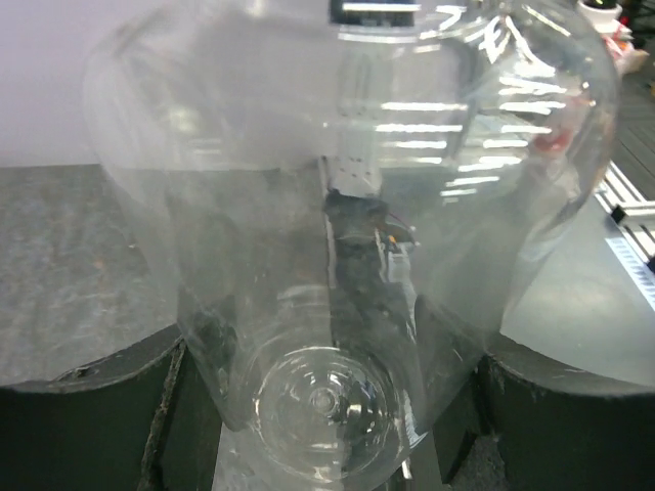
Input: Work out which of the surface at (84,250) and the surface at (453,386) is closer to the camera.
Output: The surface at (453,386) sits closer.
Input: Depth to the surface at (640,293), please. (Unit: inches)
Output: It's about 23.9 inches away.
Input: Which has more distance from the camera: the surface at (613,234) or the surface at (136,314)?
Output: That's the surface at (613,234).
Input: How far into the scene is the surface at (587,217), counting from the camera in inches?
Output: 28.2 inches or so.
